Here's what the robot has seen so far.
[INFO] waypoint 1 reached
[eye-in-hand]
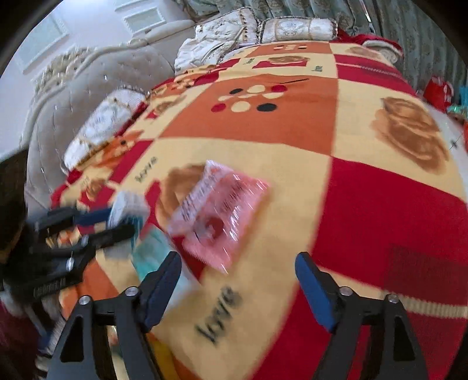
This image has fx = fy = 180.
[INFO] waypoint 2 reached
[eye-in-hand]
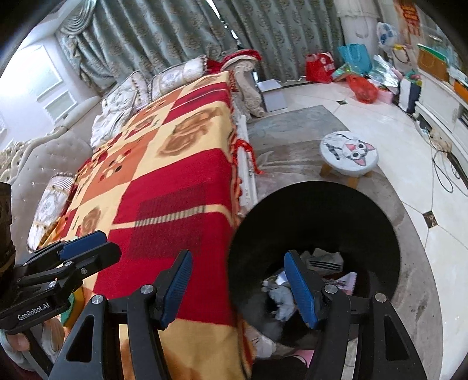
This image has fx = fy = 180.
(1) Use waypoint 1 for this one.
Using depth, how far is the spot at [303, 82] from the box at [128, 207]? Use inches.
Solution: ~14.8 in
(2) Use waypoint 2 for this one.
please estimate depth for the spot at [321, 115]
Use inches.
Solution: ~42.1 in
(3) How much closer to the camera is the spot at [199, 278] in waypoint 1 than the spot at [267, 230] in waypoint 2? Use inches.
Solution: 4.0 in
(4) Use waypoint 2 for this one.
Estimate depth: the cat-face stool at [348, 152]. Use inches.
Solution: ~23.9 in
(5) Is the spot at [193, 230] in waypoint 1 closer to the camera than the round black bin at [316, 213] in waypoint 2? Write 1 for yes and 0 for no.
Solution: 1
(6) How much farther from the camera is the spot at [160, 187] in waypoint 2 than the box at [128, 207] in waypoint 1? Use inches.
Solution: 6.7 in
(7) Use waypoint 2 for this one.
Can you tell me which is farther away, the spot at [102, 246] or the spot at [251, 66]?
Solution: the spot at [251, 66]
